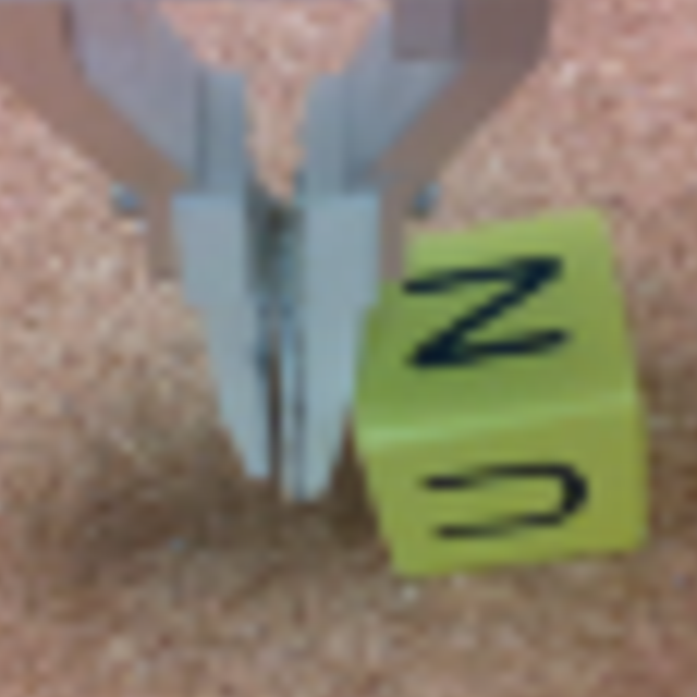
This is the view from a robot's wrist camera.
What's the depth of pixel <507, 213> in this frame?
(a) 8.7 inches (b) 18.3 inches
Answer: (a) 8.7 inches
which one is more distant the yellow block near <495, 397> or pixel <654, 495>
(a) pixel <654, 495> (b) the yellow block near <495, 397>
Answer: (b) the yellow block near <495, 397>
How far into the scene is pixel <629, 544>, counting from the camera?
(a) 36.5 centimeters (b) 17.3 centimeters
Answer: (b) 17.3 centimeters
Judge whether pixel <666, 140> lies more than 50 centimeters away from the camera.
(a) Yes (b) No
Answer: (b) No
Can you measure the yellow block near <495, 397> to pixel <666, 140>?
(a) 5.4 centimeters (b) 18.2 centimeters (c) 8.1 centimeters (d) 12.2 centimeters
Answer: (a) 5.4 centimeters
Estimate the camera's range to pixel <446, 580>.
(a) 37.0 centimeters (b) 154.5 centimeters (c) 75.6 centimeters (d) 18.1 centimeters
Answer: (d) 18.1 centimeters
